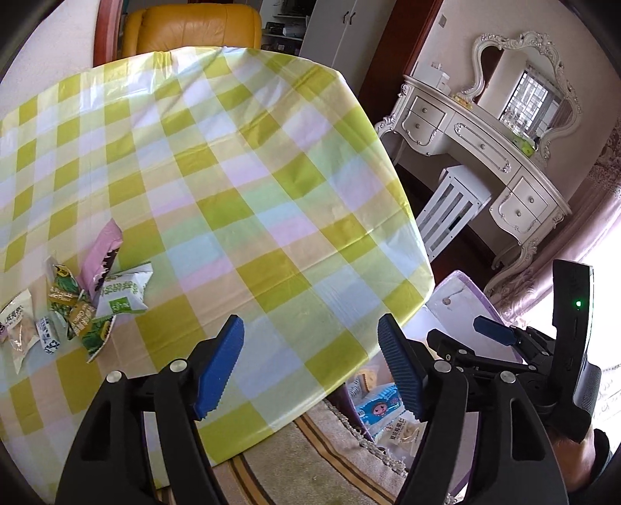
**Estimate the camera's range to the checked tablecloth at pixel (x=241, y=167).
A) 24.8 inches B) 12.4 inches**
B

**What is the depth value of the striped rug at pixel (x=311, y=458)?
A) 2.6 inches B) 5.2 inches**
B

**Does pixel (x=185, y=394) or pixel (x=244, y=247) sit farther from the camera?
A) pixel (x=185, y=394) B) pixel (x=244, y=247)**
B

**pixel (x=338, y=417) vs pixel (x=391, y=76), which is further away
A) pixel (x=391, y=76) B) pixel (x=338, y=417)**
A

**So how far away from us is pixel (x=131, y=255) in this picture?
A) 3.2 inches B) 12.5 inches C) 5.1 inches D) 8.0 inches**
D

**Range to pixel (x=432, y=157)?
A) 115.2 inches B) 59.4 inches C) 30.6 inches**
B

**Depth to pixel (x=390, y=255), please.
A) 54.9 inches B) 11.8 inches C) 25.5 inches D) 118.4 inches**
B

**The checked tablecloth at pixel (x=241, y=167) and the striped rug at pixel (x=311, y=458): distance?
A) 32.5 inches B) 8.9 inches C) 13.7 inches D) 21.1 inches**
C

